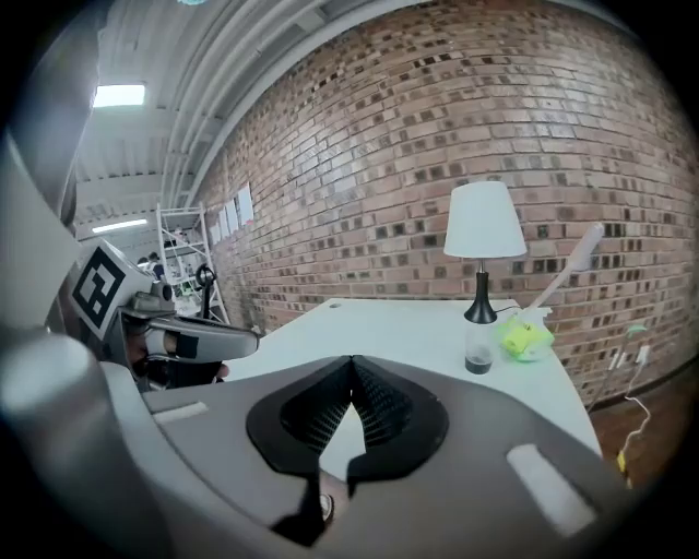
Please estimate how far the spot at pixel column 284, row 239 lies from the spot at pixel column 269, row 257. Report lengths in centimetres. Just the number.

22.7

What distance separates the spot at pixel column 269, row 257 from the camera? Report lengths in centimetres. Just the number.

108.5

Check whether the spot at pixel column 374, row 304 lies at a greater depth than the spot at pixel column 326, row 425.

Yes

